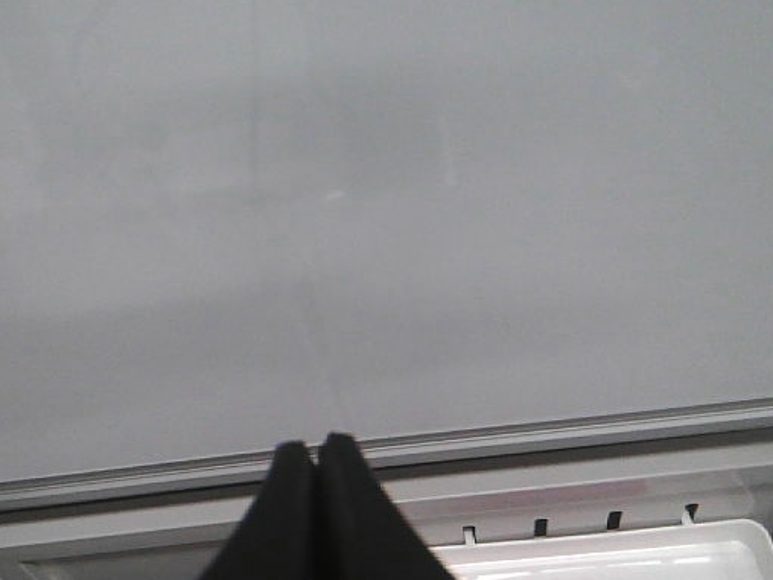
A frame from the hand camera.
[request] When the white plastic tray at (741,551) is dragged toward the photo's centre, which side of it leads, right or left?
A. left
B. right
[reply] A
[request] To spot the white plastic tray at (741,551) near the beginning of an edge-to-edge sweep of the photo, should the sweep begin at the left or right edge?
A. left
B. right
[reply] B
